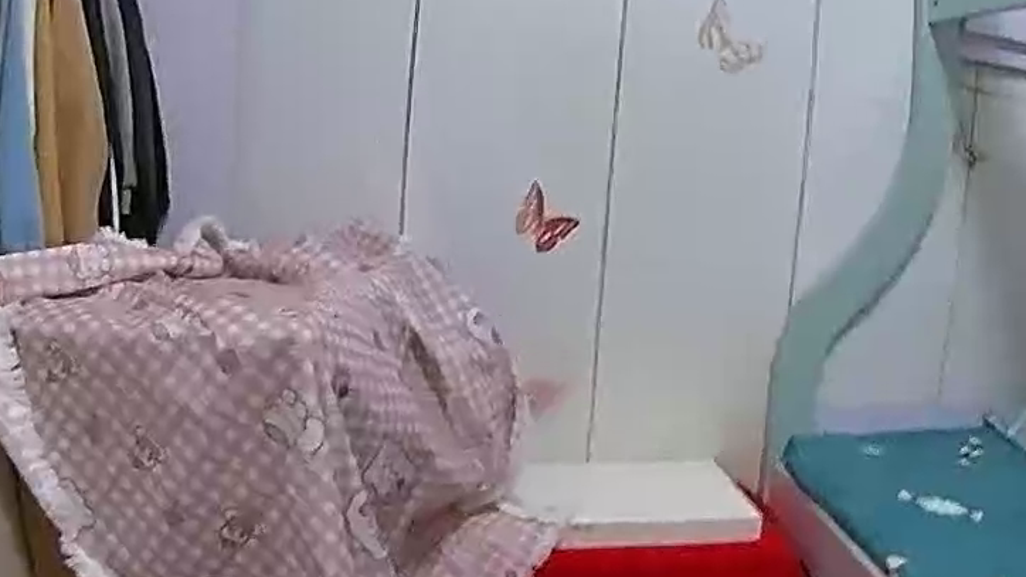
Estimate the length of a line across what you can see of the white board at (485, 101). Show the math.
Physical size ≈ 38.3 cm
Edge pixels: (413, 95), (612, 112)
Size in the image = sqrt((612 - 413)^2 + (112 - 95)^2) = 200 px
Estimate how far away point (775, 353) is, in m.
1.811
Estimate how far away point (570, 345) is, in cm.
173.9
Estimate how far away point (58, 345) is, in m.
0.873
